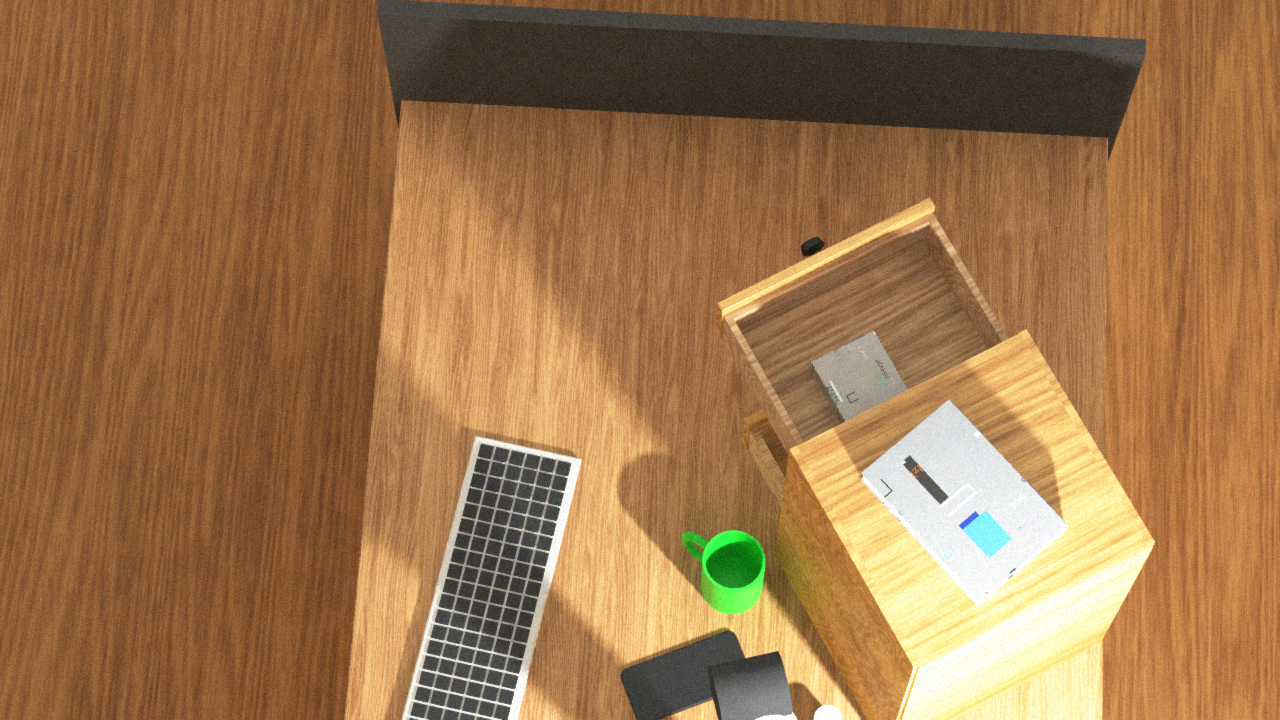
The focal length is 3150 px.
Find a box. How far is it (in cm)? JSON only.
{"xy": [857, 377], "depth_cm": 344.0}
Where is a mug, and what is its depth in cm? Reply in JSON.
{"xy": [729, 569], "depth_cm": 371.3}
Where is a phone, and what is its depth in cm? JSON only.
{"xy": [677, 677], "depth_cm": 366.5}
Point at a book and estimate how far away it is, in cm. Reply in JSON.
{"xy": [963, 502], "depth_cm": 329.6}
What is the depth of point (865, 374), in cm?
344.1
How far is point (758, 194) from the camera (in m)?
3.877
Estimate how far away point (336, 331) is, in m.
4.497
